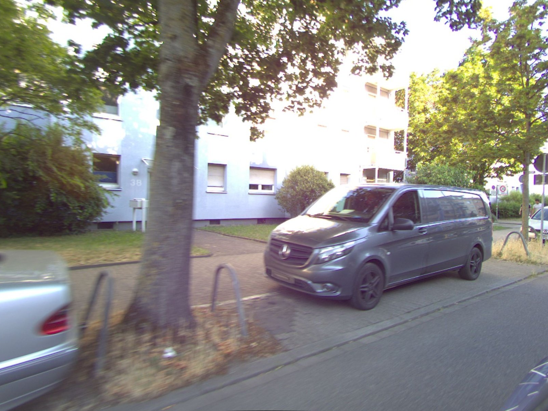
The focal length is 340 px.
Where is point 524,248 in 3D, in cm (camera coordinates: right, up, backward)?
(697, -116, -957)

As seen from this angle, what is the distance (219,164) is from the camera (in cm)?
1701

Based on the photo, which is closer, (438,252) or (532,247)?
(438,252)

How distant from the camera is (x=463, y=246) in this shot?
6489 mm

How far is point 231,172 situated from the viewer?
17.1 metres

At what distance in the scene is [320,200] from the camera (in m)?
6.43

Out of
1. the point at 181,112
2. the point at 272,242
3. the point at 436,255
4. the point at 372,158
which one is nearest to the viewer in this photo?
the point at 181,112

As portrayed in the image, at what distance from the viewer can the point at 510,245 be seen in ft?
33.1

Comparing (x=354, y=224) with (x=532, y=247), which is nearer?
(x=354, y=224)

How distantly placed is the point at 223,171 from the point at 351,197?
1106 centimetres

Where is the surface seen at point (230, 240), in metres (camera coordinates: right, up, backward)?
(-1.46, -1.13, -11.29)

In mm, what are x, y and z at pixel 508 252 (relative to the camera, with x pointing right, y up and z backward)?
(6541, -1255, -9599)

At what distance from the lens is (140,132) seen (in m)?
14.4

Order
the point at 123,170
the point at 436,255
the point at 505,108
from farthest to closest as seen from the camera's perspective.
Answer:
1. the point at 123,170
2. the point at 505,108
3. the point at 436,255

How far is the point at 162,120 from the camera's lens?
347 centimetres

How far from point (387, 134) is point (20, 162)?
21487 millimetres

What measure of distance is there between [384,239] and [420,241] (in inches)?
36.8

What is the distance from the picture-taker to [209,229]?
1462 centimetres

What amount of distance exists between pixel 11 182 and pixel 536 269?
13.4 metres

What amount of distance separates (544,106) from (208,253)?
1127 centimetres

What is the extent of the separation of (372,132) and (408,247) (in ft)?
62.9

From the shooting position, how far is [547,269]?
319 inches

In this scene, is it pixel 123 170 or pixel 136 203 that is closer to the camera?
pixel 136 203
